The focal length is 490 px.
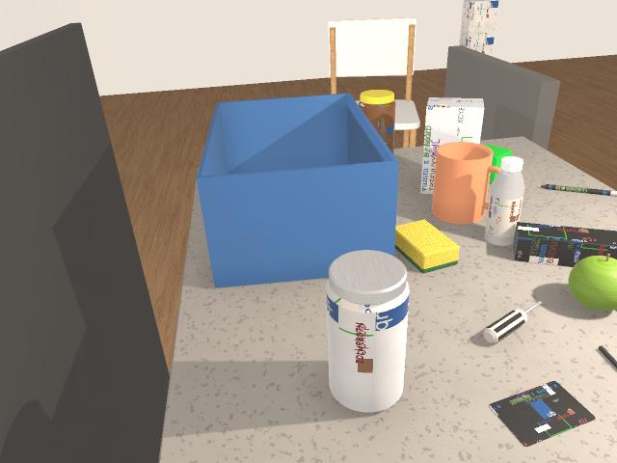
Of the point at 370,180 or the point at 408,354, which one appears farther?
the point at 370,180

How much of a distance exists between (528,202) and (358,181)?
16.57 inches

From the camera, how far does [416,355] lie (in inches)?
22.45

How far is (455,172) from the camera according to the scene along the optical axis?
0.798 meters

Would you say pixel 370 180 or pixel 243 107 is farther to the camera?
pixel 243 107

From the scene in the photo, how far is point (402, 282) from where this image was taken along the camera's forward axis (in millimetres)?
441

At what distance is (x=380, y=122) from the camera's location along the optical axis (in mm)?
1033

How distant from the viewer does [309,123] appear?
3.233 ft

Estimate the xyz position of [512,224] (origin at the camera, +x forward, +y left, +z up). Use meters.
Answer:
(0.753, -0.312, 0.011)

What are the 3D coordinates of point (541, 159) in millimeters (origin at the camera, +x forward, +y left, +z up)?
(1073, -507, 156)

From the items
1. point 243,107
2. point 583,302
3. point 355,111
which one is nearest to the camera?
point 583,302

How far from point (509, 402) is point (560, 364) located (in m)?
0.091

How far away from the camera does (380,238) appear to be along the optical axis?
2.266 ft

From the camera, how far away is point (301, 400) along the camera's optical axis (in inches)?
20.47

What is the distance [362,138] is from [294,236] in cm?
25.9

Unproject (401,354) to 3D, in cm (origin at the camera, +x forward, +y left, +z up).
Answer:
(47.8, -9.0, -11.9)

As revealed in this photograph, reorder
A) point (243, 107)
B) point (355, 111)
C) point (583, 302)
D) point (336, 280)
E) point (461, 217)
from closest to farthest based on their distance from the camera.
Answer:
point (336, 280) → point (583, 302) → point (461, 217) → point (355, 111) → point (243, 107)

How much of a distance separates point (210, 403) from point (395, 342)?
0.210m

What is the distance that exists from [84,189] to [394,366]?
656 mm

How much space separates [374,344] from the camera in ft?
1.483

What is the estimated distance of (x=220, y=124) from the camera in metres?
0.928

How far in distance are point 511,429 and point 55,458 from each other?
0.562 meters
